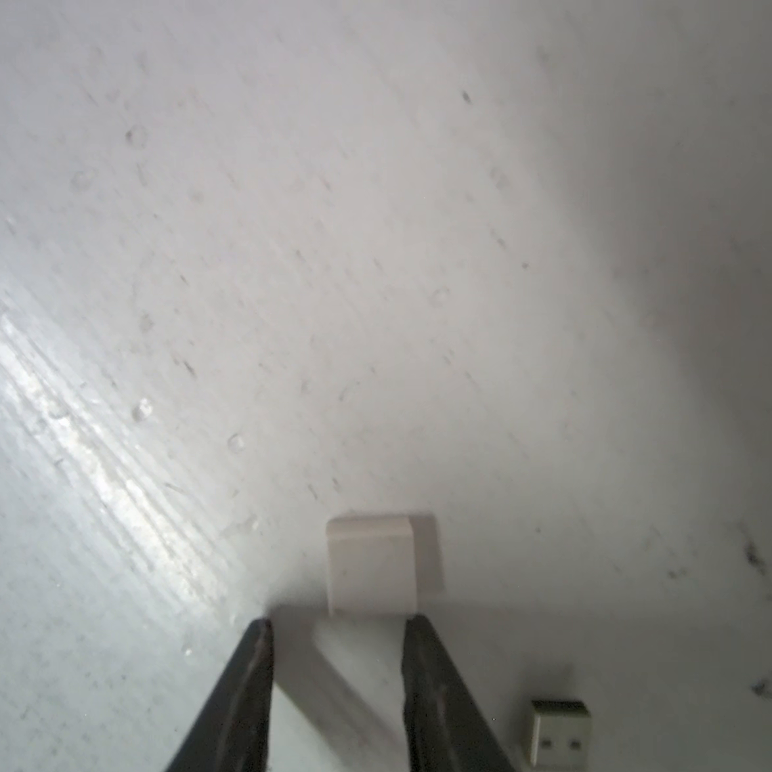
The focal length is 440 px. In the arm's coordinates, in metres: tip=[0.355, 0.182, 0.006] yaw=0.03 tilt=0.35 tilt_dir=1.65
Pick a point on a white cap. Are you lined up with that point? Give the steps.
White cap: pixel (370, 566)
Where the gripper would land: (340, 638)
Offset right in the image: about 0.007 m
Offset up in the image: about 0.018 m
Image right, in the arm's axes = (cos(yaw), sin(yaw)) = (cos(0.03), sin(0.03)) = (1.000, 0.030)
Image up, in the arm's axes = (-sin(yaw), cos(yaw)) = (-0.030, 1.000)
Move = offset right * image right + offset up * image up = 0.007 * (1.000, 0.030) + 0.018 * (-0.030, 1.000) = (0.006, 0.018) m
Target = tip + move = (0.355, 0.182) + (0.006, 0.018) = (0.361, 0.200) m
Distance to move = sqrt(0.006^2 + 0.018^2) = 0.019 m
Lined up (within 0.02 m)? 0.019 < 0.02, so yes
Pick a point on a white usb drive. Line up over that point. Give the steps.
White usb drive: pixel (558, 733)
Where the gripper would land: (340, 638)
Offset right in the image: about 0.047 m
Offset up in the image: about -0.016 m
Image right, in the arm's axes = (cos(yaw), sin(yaw)) = (cos(0.03), sin(0.03)) = (1.000, 0.030)
Image up, in the arm's axes = (-sin(yaw), cos(yaw)) = (-0.030, 1.000)
Move = offset right * image right + offset up * image up = 0.047 * (1.000, 0.030) + (-0.016) * (-0.030, 1.000) = (0.047, -0.015) m
Target = tip + move = (0.355, 0.182) + (0.047, -0.015) = (0.402, 0.167) m
Distance to move = sqrt(0.047^2 + (-0.015)^2) = 0.049 m
Lined up to begin with (within 0.02 m)? 0.049 >= 0.02, so no
